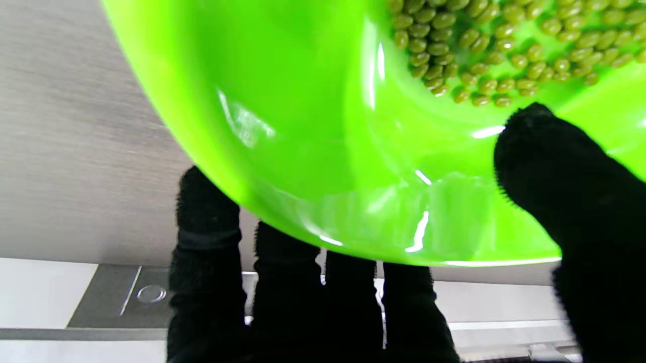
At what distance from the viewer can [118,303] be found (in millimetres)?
285

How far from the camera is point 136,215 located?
7.83 inches

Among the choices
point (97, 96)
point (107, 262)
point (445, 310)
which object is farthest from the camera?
point (445, 310)

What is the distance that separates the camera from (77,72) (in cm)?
9.7

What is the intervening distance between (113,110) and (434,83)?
0.126 meters

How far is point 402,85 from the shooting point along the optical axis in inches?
3.73

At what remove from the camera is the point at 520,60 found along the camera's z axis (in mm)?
91

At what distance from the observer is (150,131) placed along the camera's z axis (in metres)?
0.124

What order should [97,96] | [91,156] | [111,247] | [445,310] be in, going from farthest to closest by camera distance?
1. [445,310]
2. [111,247]
3. [91,156]
4. [97,96]

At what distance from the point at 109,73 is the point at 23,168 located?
0.103 meters

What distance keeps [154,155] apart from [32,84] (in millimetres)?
50

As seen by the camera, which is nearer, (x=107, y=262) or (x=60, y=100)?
(x=60, y=100)

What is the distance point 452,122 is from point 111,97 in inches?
5.30

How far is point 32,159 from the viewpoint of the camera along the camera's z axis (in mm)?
139

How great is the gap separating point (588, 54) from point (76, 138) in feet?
0.681

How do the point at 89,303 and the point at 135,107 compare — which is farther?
the point at 89,303

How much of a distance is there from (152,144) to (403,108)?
0.117 metres

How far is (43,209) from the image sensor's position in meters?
0.187

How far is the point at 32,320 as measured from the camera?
258mm

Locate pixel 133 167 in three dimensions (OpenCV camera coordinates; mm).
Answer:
(-105, -6, 147)

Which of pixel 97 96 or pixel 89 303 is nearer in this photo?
pixel 97 96

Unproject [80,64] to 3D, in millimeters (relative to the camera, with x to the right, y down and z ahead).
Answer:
(-86, -40, 94)

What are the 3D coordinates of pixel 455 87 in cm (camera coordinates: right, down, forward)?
(4.5, -3.3, 9.9)
